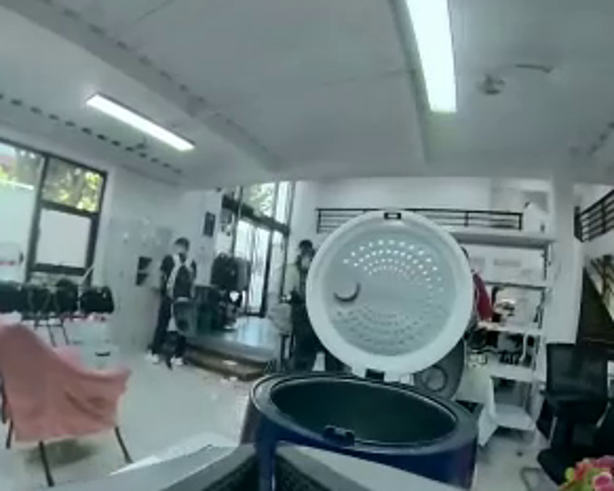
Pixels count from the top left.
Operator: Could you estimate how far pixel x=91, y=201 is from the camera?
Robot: It's about 377 cm away.
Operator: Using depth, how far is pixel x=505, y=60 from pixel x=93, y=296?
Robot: 400 cm or so.
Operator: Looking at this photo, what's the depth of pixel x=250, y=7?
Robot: Approximately 177 cm.
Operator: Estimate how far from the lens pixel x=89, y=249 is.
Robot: I'd say 373 cm.
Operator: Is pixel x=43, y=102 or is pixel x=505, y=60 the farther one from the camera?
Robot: Pixel x=43, y=102 is the more distant one.
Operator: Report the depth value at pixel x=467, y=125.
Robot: Around 286 cm.
